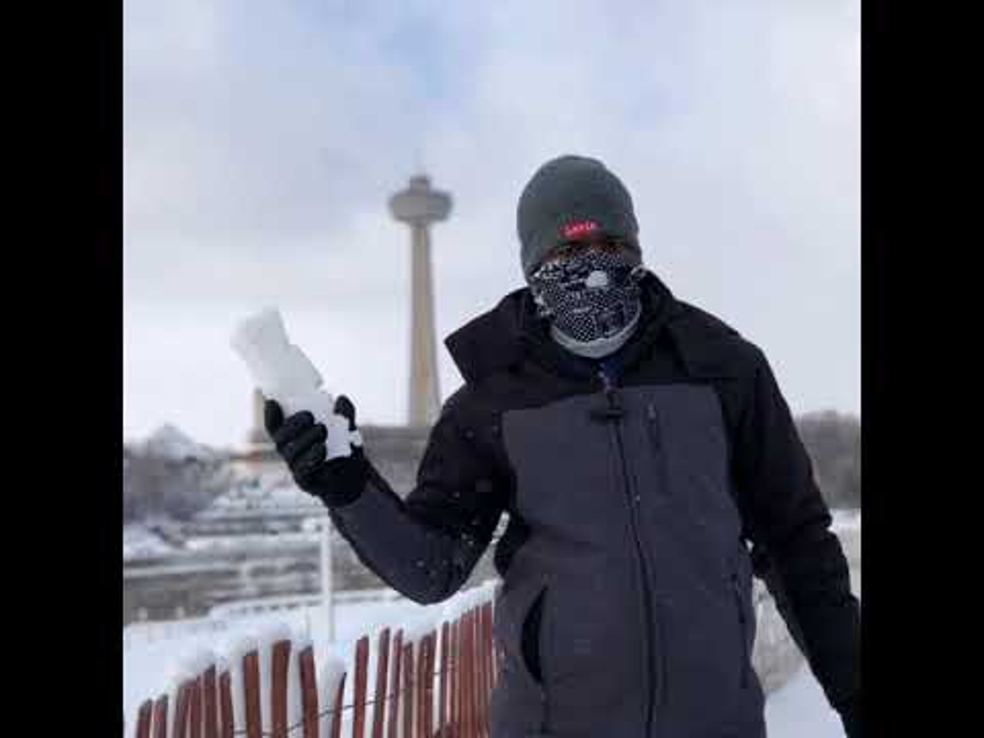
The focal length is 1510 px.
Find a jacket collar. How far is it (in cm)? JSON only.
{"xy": [536, 343], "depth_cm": 226.5}
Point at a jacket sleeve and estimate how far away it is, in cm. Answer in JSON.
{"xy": [796, 540], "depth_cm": 222.5}
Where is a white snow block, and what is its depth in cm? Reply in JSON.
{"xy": [290, 376], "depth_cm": 210.3}
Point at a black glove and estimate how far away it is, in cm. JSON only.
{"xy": [314, 454], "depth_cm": 208.0}
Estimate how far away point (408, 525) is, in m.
2.193
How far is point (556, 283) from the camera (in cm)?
230.2
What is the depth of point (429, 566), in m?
2.215
